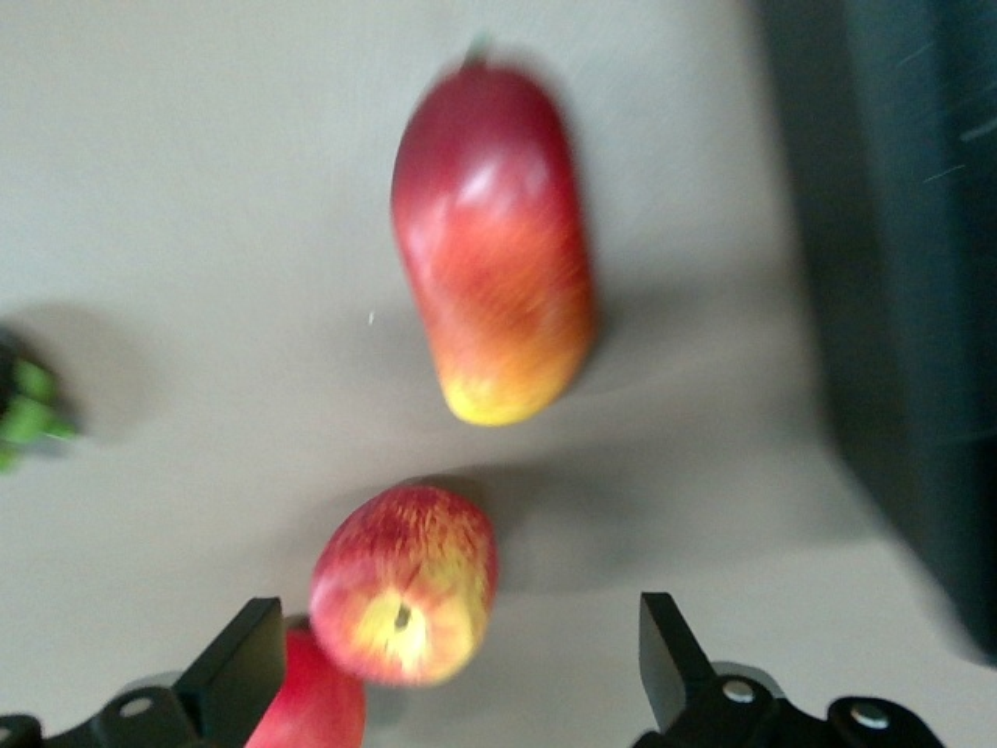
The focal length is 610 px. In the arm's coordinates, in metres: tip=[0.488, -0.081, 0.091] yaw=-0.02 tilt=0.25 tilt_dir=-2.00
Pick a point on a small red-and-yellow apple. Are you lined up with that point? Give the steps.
Small red-and-yellow apple: at (405, 585)
Spot straight below the gripper: (502, 451)
Error right in the picture ~ -0.029 m
Error up in the picture ~ -0.026 m
Picture right, in the arm's axes = (cos(yaw), sin(yaw)) = (cos(-0.02), sin(-0.02)) = (1.000, -0.020)
Picture up, in the arm's axes = (-sin(yaw), cos(yaw)) = (0.020, 1.000)
Move = error right * picture right + error up * picture up = -0.029 * (1.000, -0.020) + (-0.026) * (0.020, 1.000) = (-0.030, -0.025) m
Goal = tip + move = (0.488, -0.081) + (-0.030, -0.025) = (0.458, -0.106) m
Distance to move = sqrt((-0.030)**2 + (-0.025)**2) = 0.039 m
Lined up (within 0.02 m)? 0.039 >= 0.02, so no
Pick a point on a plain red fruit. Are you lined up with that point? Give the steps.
Plain red fruit: at (320, 709)
Spot straight below the gripper: (502, 451)
Error right in the picture ~ -0.077 m
Error up in the picture ~ -0.102 m
Picture right, in the arm's axes = (cos(yaw), sin(yaw)) = (cos(-0.02), sin(-0.02)) = (1.000, -0.020)
Picture up, in the arm's axes = (-sin(yaw), cos(yaw)) = (0.020, 1.000)
Move = error right * picture right + error up * picture up = -0.077 * (1.000, -0.020) + (-0.102) * (0.020, 1.000) = (-0.079, -0.100) m
Goal = tip + move = (0.488, -0.081) + (-0.079, -0.100) = (0.409, -0.181) m
Distance to move = sqrt((-0.079)**2 + (-0.100)**2) = 0.127 m
Lined up (within 0.02 m)? 0.127 >= 0.02, so no
